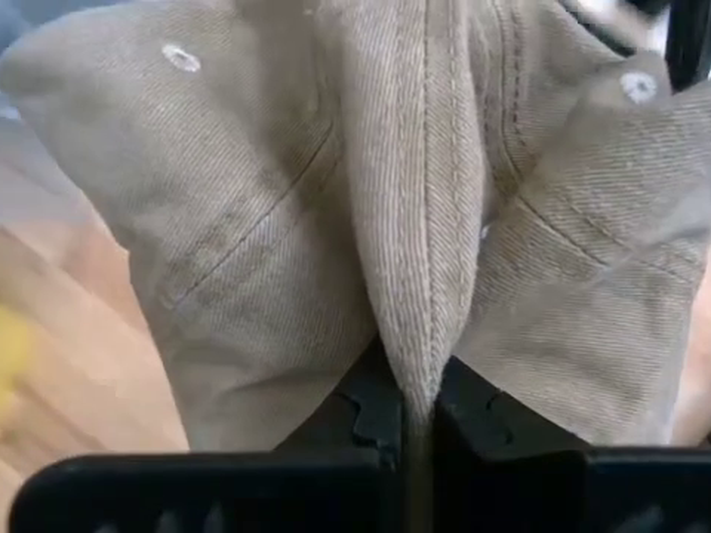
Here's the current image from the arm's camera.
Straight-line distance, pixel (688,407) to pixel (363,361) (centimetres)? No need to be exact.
27
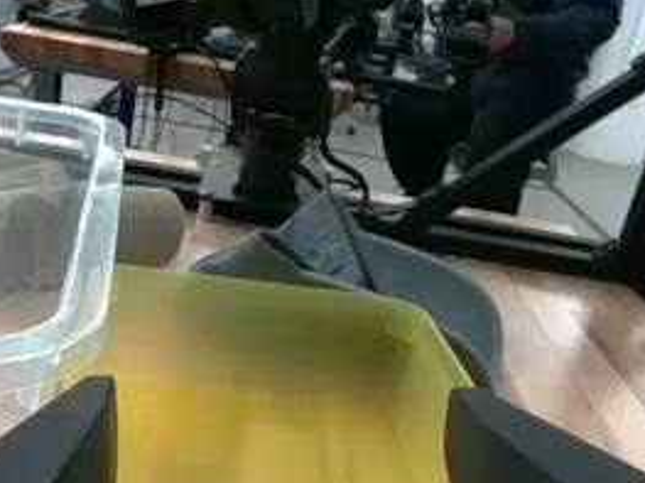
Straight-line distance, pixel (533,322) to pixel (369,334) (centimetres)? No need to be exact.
23
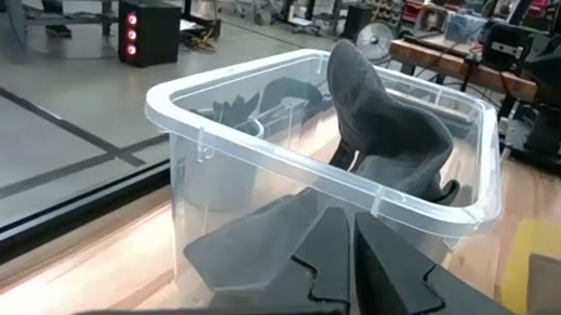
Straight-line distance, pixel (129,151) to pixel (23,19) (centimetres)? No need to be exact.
210
